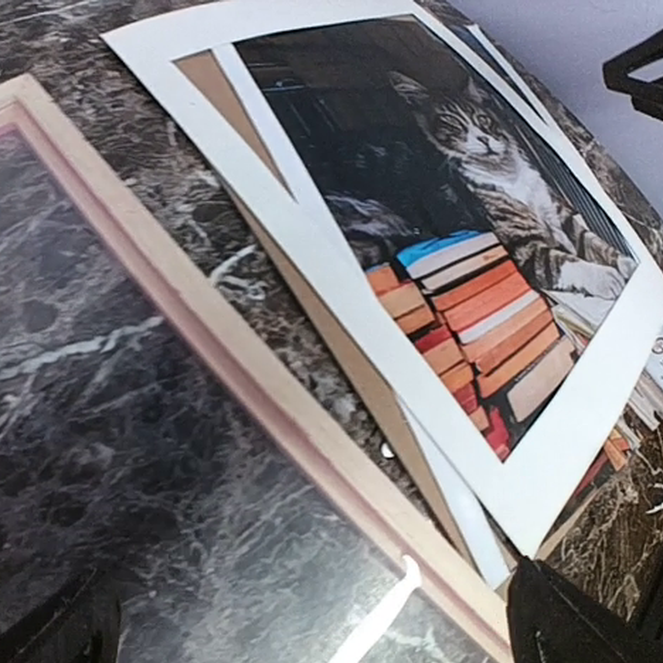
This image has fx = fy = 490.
**Straight-line distance, gripper fingertips to the cat near (x=560, y=254)?**
The cat near (x=560, y=254) is 12in away.

